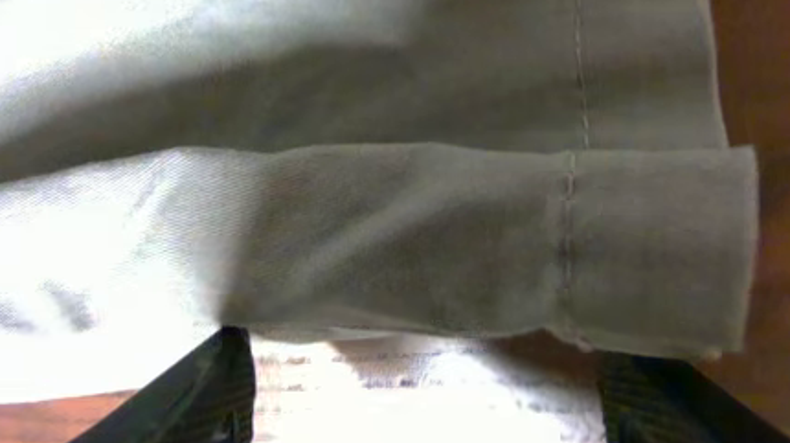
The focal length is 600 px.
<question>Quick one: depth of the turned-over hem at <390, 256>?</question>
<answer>About 3.8 in</answer>
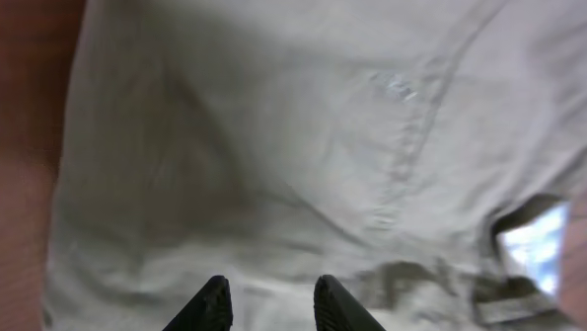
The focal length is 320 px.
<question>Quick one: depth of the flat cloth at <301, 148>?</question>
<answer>About 7.2 in</answer>
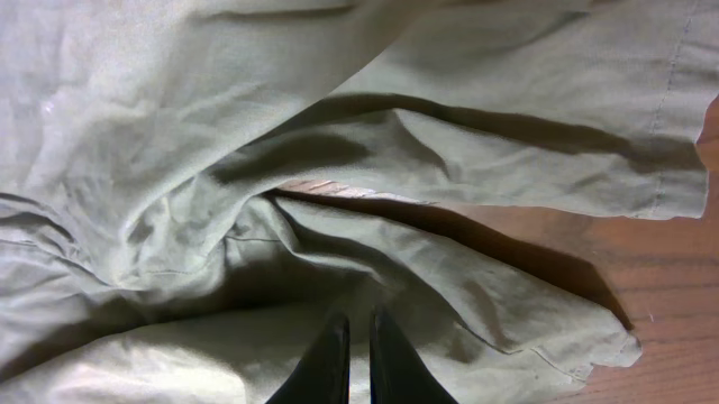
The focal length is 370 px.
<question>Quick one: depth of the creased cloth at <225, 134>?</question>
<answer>About 7.0 in</answer>
